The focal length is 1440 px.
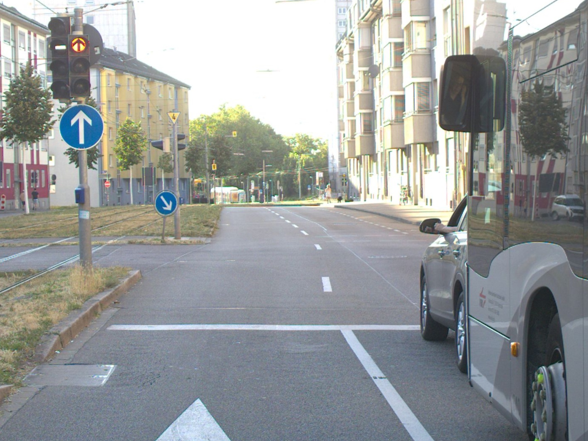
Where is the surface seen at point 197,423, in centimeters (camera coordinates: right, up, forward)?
(-62, -131, 938)

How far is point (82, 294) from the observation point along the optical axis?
1848 cm

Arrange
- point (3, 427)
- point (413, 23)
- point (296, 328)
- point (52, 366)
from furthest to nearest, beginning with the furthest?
1. point (413, 23)
2. point (296, 328)
3. point (52, 366)
4. point (3, 427)

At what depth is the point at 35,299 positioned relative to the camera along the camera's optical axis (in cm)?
1837

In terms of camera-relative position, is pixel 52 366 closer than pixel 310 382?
No

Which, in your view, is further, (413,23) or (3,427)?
(413,23)

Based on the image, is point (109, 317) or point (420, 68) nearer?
point (109, 317)

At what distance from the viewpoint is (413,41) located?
75.0 metres

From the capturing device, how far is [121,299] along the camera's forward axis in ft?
60.7

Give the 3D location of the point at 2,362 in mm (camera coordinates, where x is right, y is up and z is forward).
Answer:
(-2488, -1209, 12294)

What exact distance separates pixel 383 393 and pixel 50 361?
3.29 metres

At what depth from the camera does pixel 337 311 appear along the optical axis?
57.7 feet

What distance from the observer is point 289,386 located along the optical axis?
11223 mm

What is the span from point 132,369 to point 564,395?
20.6ft

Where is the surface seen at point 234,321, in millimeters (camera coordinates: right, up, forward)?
(-672, -1129, 16340)

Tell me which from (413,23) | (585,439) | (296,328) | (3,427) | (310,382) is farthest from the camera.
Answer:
(413,23)

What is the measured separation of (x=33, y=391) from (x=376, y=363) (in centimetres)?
323

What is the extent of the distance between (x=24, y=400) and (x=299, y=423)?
2.24 metres

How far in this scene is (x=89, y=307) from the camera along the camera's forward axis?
16.2 metres

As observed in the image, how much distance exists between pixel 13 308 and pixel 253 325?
10.6ft

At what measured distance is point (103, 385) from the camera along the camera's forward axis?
11564 millimetres

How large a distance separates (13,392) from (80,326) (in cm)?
418

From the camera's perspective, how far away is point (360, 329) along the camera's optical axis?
15466 millimetres
